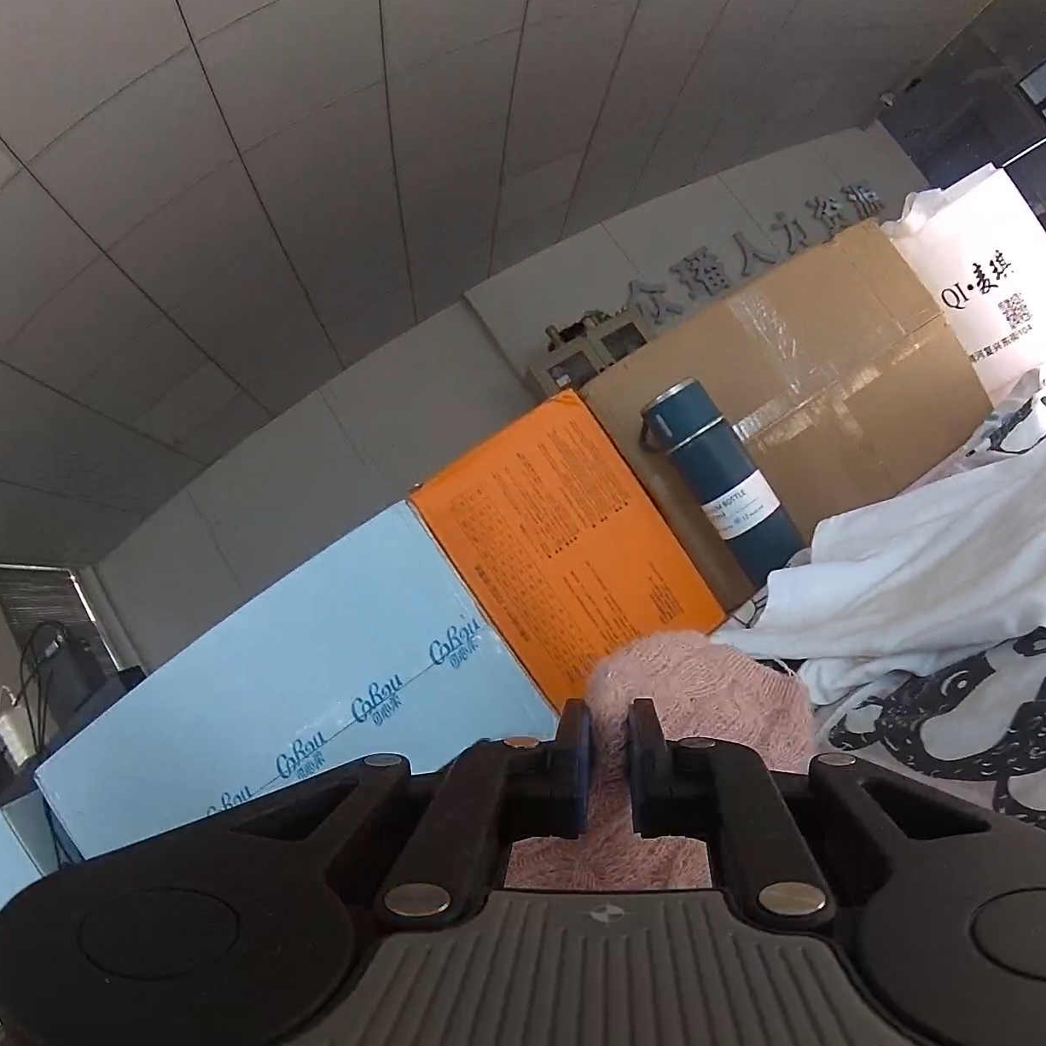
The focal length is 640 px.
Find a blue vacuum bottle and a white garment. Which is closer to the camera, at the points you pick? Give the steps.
Blue vacuum bottle: pixel (682, 423), depth ≈ 54.4 cm
White garment: pixel (948, 569), depth ≈ 31.8 cm
Comparison: 31.8 < 54.4
Closer to the camera: white garment
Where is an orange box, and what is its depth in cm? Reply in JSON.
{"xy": [560, 543], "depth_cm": 61.4}
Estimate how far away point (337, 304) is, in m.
3.107
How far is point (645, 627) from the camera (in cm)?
62.1
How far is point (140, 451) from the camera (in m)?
2.887
